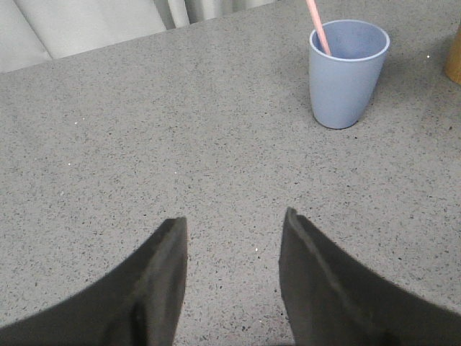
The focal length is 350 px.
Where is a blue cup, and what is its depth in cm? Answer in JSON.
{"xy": [343, 78], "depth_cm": 35.5}
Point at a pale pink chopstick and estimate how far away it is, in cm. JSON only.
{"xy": [322, 40], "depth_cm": 37.7}
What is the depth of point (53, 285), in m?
0.333
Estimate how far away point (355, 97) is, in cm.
37.7
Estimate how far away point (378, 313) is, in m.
0.064
